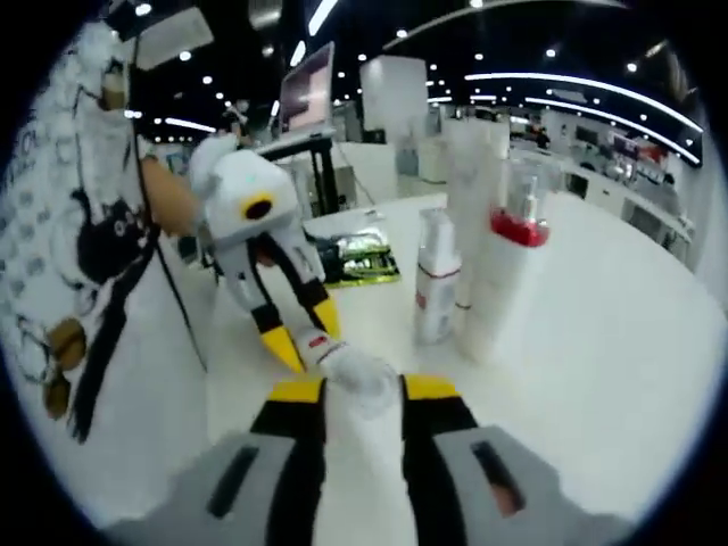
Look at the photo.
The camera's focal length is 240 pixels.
point <439, 163> range from camera (cm): 311.7
the monitor at pixel <307, 85> observed depth (cm): 48.8
point <528, 229> distance from lens (cm): 11.6
closer to viewer point <333, 287> vs point <485, 342>: point <485, 342>
